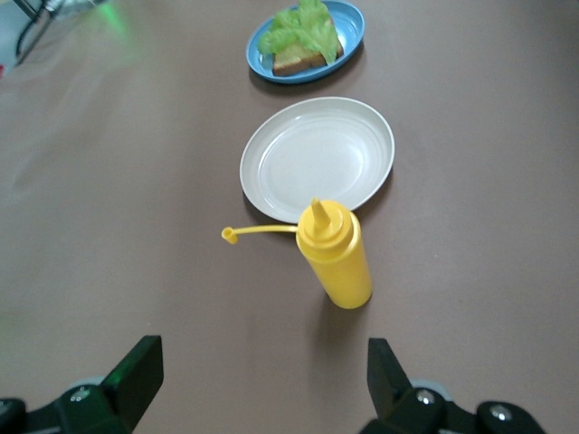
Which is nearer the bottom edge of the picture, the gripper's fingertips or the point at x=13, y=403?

The point at x=13, y=403

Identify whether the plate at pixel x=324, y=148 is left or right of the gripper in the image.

Right

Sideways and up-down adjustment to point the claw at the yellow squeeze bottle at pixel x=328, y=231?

36 mm right, 43 mm up

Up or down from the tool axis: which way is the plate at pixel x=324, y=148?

Up

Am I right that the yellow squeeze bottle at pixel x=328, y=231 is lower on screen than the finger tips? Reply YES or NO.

NO

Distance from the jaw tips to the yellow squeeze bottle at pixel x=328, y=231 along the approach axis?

77 mm

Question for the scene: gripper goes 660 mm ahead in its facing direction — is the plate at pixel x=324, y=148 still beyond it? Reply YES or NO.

NO

